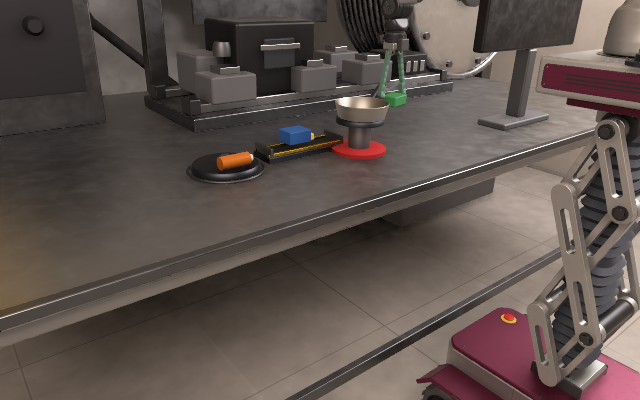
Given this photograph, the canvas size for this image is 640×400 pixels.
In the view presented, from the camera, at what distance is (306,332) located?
1957 mm

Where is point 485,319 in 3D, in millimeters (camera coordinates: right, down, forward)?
(542, 392, 1628)

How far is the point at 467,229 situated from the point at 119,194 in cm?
210.5

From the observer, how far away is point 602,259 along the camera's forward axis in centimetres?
119.3

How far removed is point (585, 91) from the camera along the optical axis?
39.83 inches

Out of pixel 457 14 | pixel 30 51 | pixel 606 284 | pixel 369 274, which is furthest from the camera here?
pixel 457 14

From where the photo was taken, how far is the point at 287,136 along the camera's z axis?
4.773ft

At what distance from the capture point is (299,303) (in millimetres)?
2134

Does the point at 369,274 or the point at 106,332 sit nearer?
the point at 106,332

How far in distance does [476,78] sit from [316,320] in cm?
174.2

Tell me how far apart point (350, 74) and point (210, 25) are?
62.4cm

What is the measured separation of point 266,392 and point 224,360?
22.5 centimetres

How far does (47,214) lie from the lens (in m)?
1.094

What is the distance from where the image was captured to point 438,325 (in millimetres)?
1638

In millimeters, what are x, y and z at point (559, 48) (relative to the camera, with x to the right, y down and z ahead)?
(1669, -1056, 3462)

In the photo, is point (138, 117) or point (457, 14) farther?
point (457, 14)

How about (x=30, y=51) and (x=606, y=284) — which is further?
(x=30, y=51)

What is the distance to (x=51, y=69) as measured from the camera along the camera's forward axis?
5.353ft

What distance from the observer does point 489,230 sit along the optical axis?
2824 mm

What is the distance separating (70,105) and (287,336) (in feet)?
3.766

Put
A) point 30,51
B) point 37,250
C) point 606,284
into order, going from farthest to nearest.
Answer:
point 30,51
point 606,284
point 37,250

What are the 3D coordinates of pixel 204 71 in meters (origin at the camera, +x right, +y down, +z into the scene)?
(-0.419, -0.466, 1.800)

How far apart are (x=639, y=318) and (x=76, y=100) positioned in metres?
2.374
